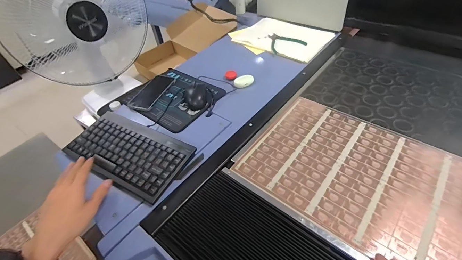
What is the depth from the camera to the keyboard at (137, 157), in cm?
56.0
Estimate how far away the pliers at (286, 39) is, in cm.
88.1
